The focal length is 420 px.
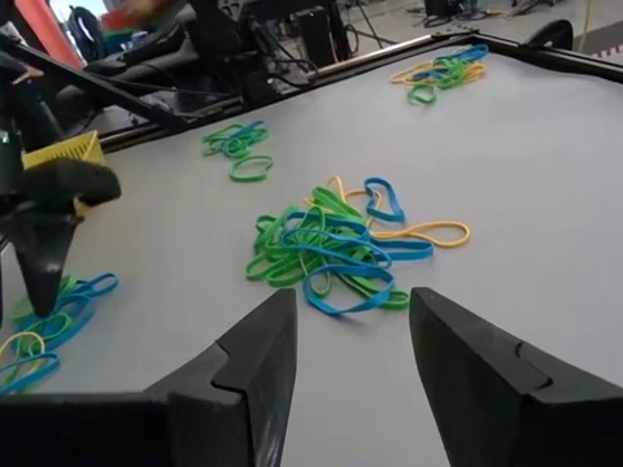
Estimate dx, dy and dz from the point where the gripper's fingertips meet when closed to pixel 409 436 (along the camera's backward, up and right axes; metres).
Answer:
(-0.084, -0.075, 0.034)

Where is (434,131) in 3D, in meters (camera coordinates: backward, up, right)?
(-0.458, 0.111, 0.134)

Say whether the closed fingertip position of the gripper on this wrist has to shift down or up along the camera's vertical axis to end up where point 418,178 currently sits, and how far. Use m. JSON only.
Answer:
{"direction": "up", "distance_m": 0.070}

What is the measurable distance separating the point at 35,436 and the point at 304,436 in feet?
0.632

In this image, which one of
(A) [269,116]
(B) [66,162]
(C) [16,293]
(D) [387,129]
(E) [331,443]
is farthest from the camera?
(A) [269,116]

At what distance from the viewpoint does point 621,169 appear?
12.51 inches

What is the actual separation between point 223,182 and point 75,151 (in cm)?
28.0

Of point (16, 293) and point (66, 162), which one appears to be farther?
point (16, 293)

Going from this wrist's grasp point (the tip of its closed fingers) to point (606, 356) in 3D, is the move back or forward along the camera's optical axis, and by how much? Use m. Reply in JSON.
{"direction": "forward", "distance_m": 0.090}

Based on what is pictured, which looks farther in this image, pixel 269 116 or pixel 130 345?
pixel 269 116

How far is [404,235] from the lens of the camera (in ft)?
1.054

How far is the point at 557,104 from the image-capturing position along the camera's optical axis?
0.435m

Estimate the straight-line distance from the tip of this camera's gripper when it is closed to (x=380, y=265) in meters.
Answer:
0.191

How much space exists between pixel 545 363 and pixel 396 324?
0.620 ft

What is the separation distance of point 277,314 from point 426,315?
0.106ft

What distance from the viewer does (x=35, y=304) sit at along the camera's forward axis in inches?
11.82

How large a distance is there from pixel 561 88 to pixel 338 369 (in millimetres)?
422

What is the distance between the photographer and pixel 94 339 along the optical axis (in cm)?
31.8

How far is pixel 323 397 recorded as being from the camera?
223 mm

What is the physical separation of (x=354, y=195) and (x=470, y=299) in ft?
0.546

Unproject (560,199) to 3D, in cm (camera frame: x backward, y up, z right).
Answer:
(-30.9, 2.5, 18.4)

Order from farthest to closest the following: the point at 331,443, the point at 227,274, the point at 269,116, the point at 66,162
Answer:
1. the point at 269,116
2. the point at 227,274
3. the point at 66,162
4. the point at 331,443

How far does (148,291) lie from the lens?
1.153 ft

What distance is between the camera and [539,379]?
6.2 cm

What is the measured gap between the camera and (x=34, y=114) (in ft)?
2.097

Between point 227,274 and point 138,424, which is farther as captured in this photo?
point 227,274

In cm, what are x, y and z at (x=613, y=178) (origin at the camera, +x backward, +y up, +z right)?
(-31.2, 4.1, 22.6)
